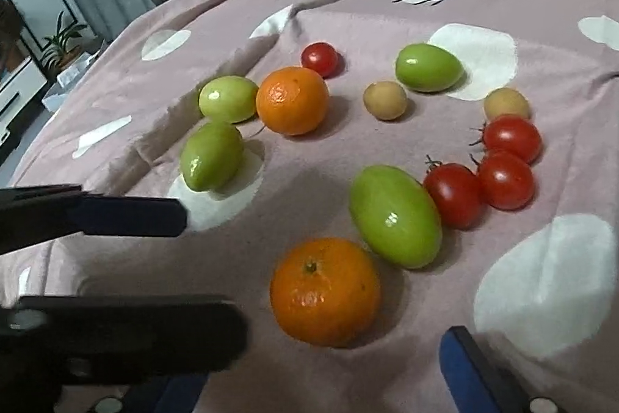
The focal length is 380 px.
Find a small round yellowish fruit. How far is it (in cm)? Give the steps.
Pixel: (387, 101)
Edge pixels: (363, 100), (408, 100)
Size in pixels = 408 − 363 = 45 px
Actual size ≈ 2.8 cm
Depth = focal length × actual size / size in pixels = 380 × 2.8 / 45 = 23.6 cm
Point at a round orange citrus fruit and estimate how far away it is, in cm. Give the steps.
Pixel: (326, 291)
Edge pixels: (270, 292), (380, 292)
Size in pixels = 380 − 270 = 110 px
Actual size ≈ 4.2 cm
Depth = focal length × actual size / size in pixels = 380 × 4.2 / 110 = 14.5 cm
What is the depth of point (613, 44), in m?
0.229
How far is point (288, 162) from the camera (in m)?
0.229
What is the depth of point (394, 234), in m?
0.150
